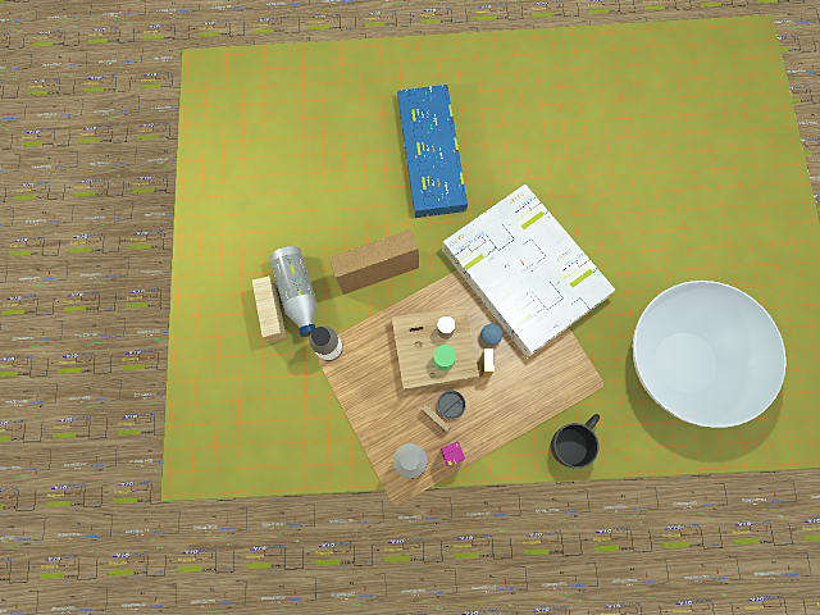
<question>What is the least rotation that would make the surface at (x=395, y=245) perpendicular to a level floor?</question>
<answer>~90 deg.</answer>
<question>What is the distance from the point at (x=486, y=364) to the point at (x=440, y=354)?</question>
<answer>~8.1 centimeters.</answer>
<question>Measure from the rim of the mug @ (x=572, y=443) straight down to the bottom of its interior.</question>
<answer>~5.5 centimeters.</answer>
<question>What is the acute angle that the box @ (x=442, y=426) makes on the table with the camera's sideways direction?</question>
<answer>~42 deg.</answer>
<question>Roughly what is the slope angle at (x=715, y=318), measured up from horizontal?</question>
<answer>~49 deg.</answer>
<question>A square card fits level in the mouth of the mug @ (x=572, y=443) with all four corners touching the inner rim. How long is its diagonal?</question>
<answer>~6.8 centimeters.</answer>
